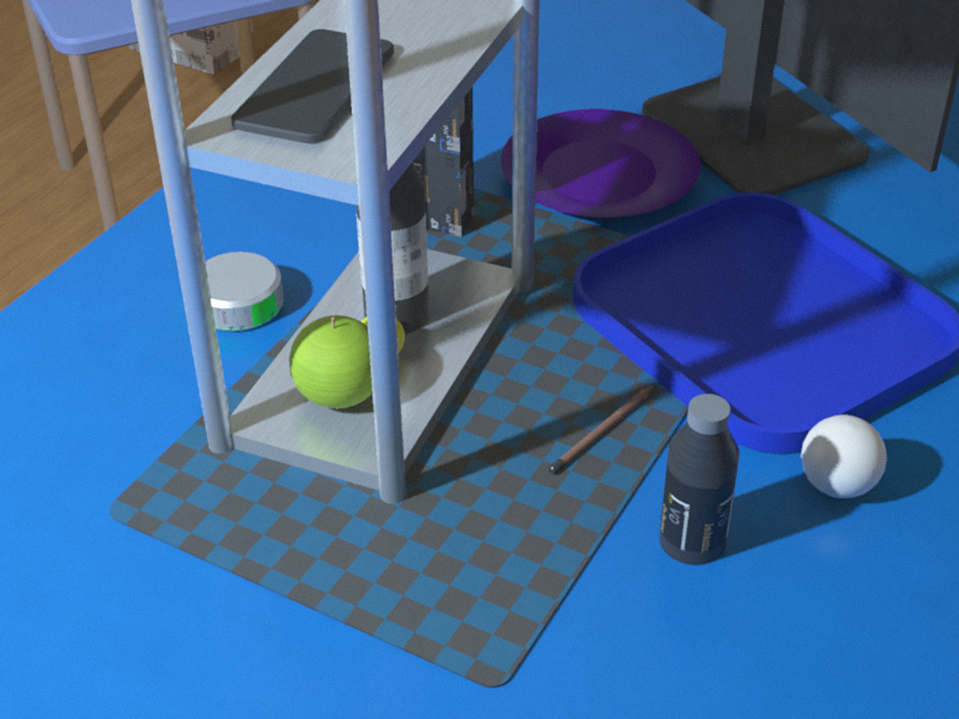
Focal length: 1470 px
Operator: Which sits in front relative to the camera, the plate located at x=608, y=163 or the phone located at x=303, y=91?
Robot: phone
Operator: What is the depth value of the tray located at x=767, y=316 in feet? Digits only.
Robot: 4
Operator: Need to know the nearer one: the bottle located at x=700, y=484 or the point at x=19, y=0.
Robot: bottle located at x=700, y=484
